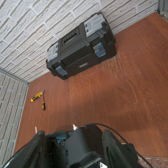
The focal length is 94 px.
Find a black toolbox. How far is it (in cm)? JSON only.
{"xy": [80, 48], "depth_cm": 47.0}
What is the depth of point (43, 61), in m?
0.797
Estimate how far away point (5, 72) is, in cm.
86.3
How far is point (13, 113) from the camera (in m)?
0.832
